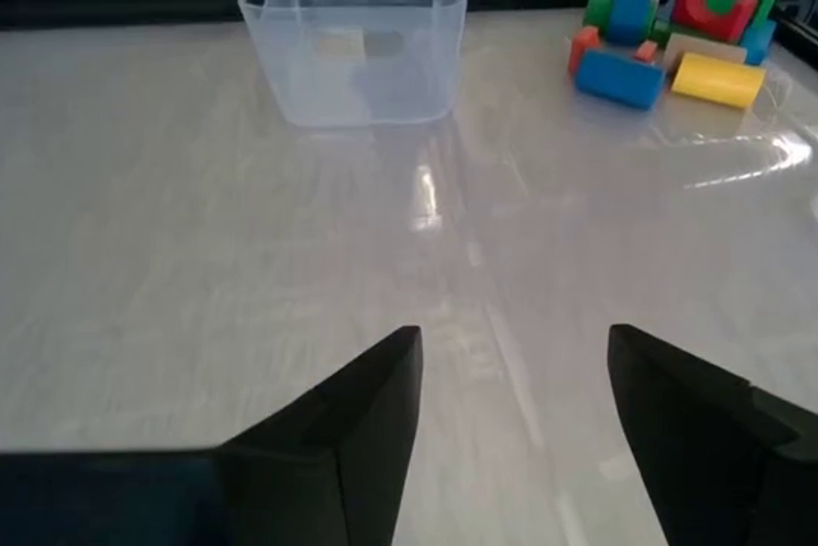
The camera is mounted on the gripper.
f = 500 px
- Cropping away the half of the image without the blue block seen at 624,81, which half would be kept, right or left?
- right
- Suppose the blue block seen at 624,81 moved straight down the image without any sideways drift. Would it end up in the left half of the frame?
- no
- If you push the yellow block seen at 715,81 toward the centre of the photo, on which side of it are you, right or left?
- right
